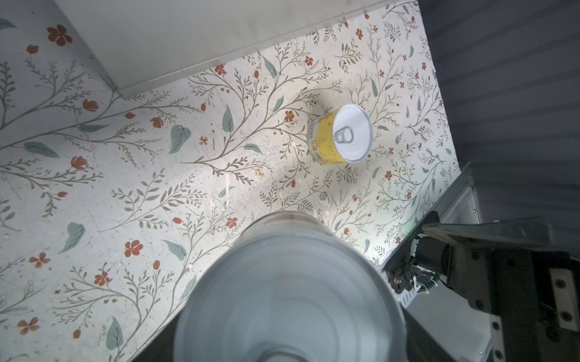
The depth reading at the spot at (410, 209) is 44.0 centimetres.
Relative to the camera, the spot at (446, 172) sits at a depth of 50.3 centimetres.
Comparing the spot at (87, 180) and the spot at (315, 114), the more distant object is the spot at (315, 114).
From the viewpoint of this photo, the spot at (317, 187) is 32.8 centimetres away.
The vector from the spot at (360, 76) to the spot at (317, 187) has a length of 20.6 centimetres.
